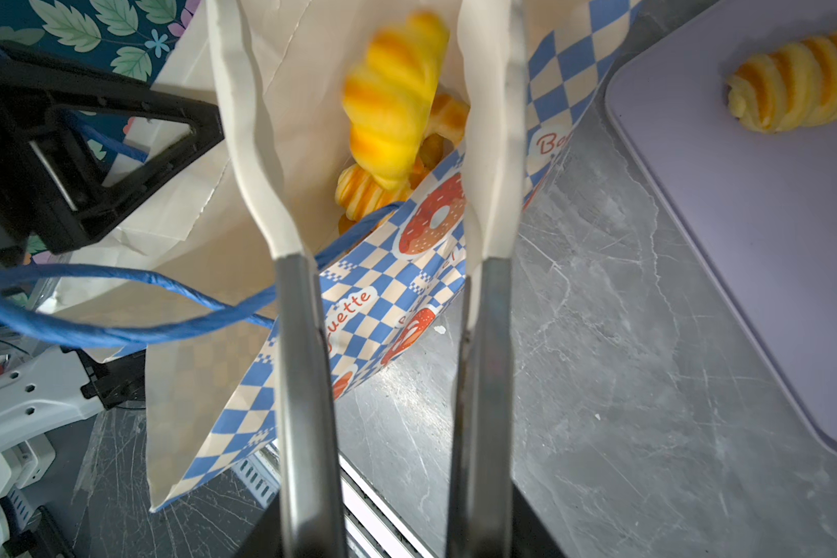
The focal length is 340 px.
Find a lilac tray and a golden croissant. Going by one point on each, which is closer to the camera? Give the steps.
Lilac tray: at (763, 197), depth: about 31.2 cm
Golden croissant: at (391, 86), depth: about 18.1 cm
Depths: 18.1 < 31.2
Answer: golden croissant
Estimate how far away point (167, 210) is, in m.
0.18
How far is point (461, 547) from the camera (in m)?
0.06
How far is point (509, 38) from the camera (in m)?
0.08
